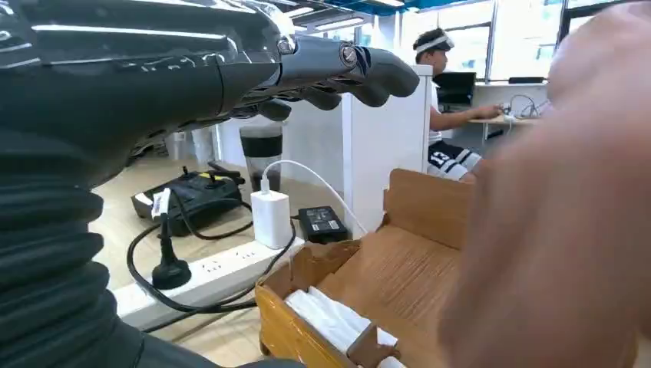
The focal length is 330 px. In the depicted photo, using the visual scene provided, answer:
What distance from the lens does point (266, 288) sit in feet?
0.785

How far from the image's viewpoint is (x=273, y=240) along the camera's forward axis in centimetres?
38.6

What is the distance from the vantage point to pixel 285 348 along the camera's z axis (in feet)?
0.737

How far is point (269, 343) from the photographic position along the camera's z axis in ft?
0.812

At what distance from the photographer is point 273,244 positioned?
387mm

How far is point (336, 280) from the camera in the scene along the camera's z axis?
10.82 inches

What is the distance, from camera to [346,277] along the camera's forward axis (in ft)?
0.904

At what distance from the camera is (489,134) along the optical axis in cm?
217.5

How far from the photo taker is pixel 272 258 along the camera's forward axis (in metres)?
0.374
